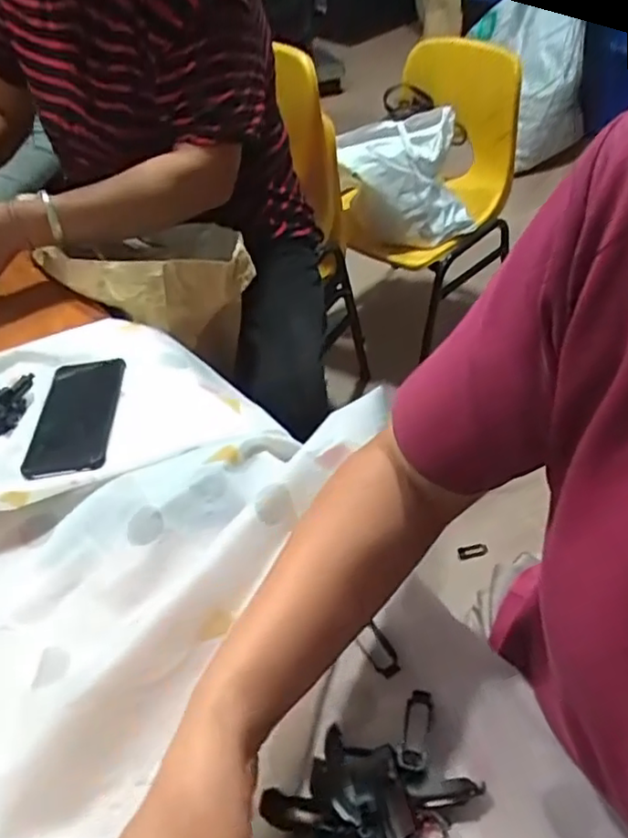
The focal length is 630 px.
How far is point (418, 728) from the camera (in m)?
0.400
